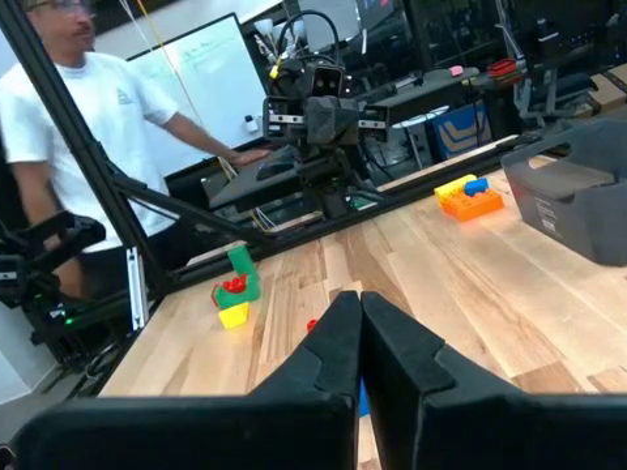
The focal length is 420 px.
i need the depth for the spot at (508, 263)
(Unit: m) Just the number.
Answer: 0.460
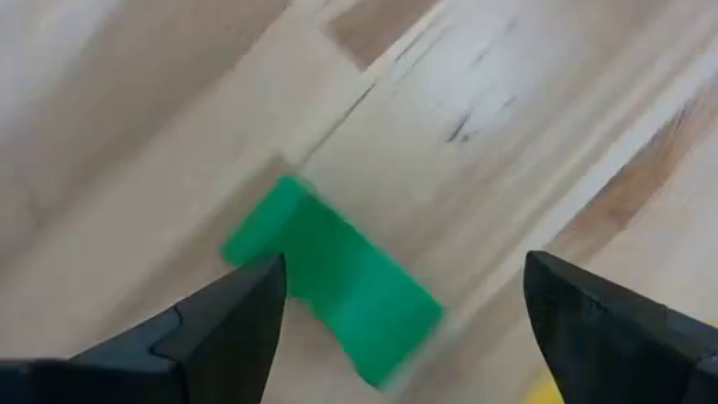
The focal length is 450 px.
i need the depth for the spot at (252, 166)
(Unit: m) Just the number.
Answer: 0.150
